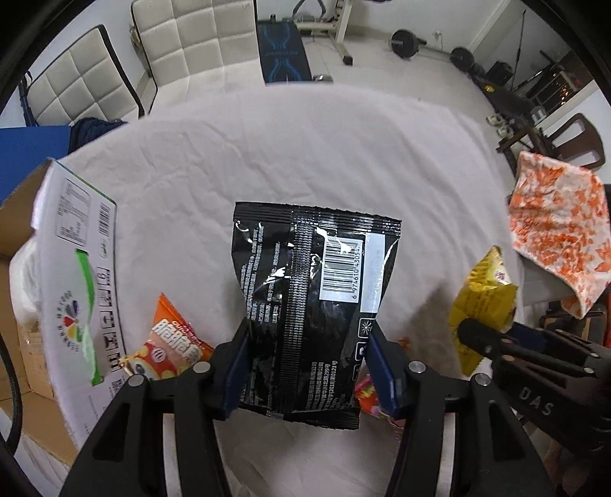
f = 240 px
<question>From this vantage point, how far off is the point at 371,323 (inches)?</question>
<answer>4 inches</answer>
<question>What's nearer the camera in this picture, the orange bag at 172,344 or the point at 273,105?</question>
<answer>The orange bag at 172,344</answer>
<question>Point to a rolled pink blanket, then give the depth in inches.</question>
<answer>Rolled pink blanket not visible</answer>
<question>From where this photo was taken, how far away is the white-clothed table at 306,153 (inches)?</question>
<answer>8 inches</answer>
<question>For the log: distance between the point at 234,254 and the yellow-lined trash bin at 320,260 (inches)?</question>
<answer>No yellow-lined trash bin visible</answer>
